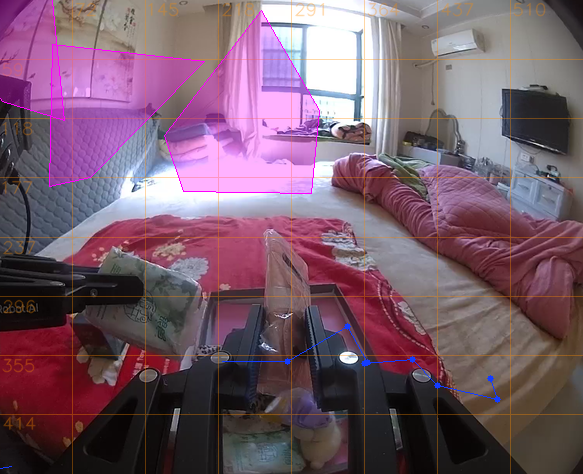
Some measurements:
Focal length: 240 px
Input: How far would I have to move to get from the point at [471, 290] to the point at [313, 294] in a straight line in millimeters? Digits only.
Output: 380
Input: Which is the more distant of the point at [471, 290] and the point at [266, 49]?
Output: point at [266, 49]
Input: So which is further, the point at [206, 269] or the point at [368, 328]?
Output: point at [206, 269]
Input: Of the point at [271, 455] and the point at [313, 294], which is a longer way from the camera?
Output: point at [313, 294]
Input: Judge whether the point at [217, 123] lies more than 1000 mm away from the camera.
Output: Yes.
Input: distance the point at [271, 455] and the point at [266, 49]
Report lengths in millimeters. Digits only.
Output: 4046
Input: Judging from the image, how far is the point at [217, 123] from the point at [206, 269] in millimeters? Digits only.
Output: 2328
